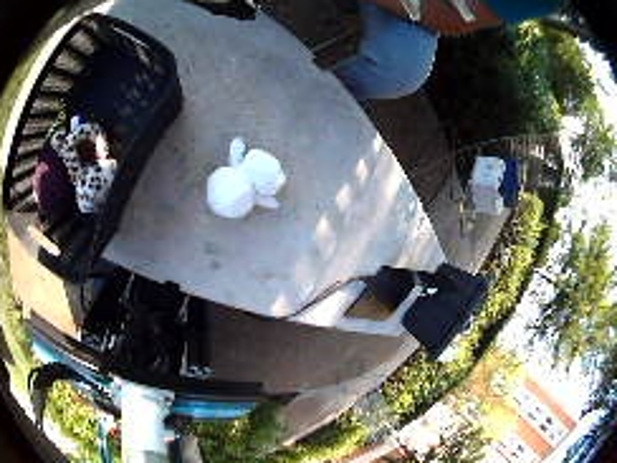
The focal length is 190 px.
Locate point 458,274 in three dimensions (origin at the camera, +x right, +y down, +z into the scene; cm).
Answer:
(78.6, 22.0, 81.1)

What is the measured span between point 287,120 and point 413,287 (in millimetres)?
894

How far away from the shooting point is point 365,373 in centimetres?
253.0

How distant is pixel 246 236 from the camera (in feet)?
1.332

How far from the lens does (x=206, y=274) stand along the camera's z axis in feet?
1.318

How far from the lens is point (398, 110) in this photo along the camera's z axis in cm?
99.0

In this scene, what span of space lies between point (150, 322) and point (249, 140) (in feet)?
1.882

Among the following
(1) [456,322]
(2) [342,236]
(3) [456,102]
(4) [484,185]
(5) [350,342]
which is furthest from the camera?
(5) [350,342]

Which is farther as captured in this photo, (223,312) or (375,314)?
(223,312)

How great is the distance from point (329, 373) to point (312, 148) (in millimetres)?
2487

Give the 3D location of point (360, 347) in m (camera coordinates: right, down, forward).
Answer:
(0.612, 1.381, 1.995)

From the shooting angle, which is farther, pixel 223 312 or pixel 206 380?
pixel 223 312

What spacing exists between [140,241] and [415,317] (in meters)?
1.195

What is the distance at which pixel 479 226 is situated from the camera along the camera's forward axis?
225.8 cm

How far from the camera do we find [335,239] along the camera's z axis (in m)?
0.514

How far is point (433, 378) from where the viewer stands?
9.738 ft

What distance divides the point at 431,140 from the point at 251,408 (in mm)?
1792

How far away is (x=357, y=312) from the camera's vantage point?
704 mm

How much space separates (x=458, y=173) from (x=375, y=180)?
1630 mm

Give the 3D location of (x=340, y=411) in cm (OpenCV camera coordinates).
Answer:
(68.6, 404.5, 318.6)

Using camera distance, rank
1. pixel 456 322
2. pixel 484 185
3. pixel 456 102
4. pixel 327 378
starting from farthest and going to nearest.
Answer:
pixel 327 378 > pixel 456 102 > pixel 484 185 > pixel 456 322

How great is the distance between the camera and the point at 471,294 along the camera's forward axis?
700 mm

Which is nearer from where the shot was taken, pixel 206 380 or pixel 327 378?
pixel 206 380
